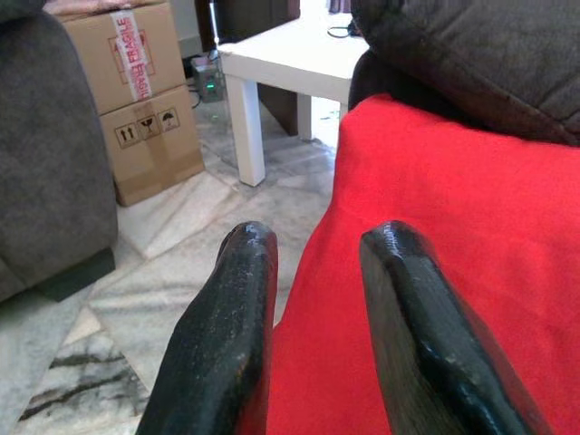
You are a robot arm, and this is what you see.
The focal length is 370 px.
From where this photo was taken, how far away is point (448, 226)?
The depth is 239 mm.
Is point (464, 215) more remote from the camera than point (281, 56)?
no
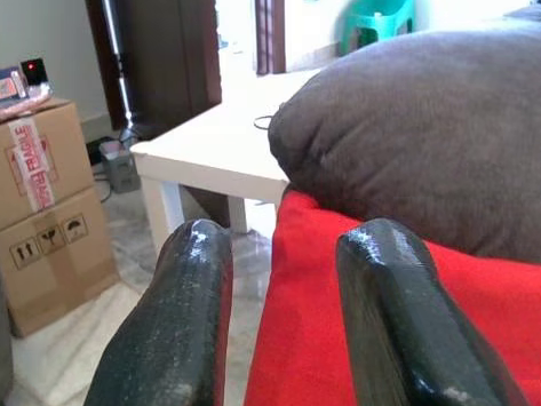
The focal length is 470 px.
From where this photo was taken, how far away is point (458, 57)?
The depth is 386 mm.
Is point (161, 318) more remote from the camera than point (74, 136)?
no
